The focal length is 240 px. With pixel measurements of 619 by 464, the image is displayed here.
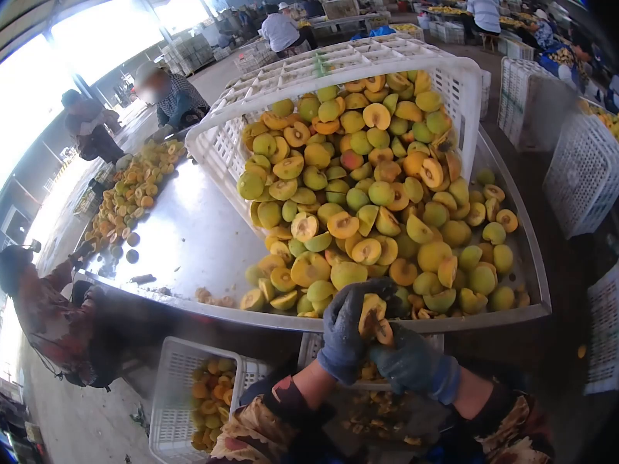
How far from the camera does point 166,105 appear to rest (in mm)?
1432

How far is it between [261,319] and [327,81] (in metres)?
0.441

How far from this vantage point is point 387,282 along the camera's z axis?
0.315 m

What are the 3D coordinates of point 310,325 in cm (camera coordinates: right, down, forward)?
(0.3, 17.2, 41.6)

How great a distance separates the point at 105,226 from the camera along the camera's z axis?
3.234 ft

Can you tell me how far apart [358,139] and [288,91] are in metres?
0.240

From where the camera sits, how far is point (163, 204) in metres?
0.942

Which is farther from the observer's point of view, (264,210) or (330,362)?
(264,210)

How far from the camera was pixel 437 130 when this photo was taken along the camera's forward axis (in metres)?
0.419

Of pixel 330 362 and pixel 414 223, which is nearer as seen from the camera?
pixel 330 362

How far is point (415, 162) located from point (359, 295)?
1.136ft

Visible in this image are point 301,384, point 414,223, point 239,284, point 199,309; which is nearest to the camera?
point 301,384

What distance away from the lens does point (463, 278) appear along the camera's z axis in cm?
39.5

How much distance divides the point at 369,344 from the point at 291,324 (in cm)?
17.3

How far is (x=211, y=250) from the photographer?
670mm

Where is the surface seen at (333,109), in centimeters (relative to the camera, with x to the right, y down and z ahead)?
(5.6, -27.3, 48.2)

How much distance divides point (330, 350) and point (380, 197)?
30.5 centimetres

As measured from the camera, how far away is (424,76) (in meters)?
0.401

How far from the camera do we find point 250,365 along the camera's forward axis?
664 mm

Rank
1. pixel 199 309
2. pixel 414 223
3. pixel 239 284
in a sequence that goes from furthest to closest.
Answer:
pixel 239 284 → pixel 199 309 → pixel 414 223

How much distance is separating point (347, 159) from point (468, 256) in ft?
1.122

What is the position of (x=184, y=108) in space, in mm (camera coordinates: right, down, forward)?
(-864, -861, 1332)
